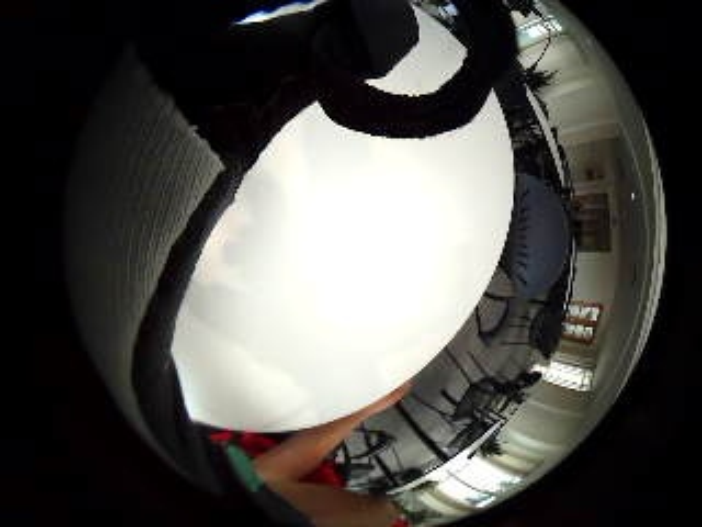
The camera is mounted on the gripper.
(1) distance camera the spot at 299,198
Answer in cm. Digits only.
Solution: 9.6
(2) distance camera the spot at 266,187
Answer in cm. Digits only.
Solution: 8.9
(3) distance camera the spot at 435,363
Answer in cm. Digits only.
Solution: 141.9
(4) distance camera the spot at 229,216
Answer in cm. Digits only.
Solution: 8.3
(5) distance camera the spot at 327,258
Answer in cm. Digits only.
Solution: 10.4
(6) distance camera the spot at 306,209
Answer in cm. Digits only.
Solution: 9.8
